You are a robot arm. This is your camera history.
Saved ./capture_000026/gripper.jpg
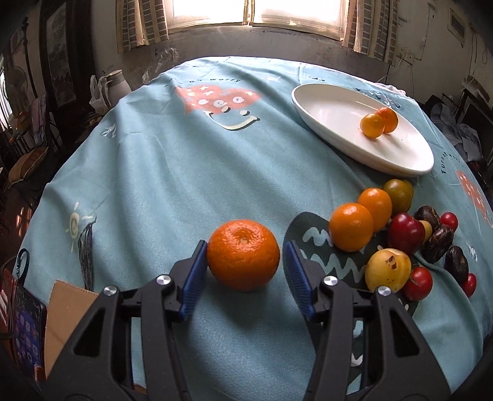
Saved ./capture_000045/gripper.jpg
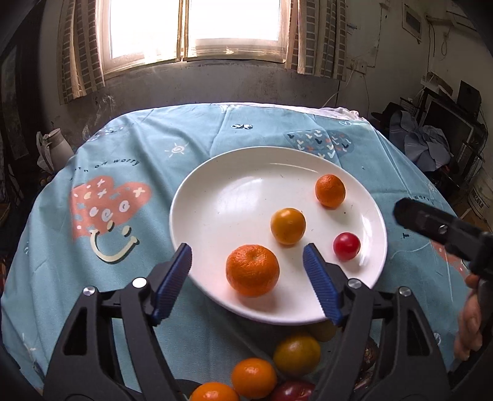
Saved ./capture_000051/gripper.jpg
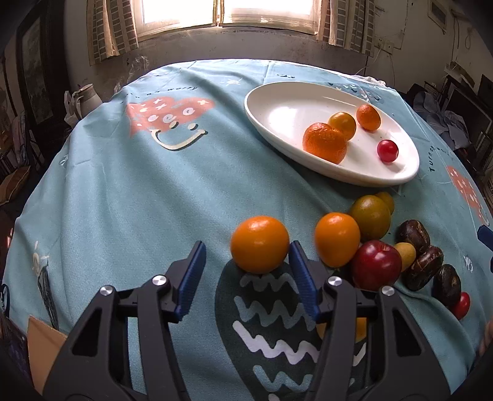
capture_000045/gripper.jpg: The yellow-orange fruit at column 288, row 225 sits 18.2 centimetres from the camera.
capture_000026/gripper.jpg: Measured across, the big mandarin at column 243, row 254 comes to 4.3 centimetres.
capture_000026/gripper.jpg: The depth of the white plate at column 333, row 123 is 25.3 centimetres.
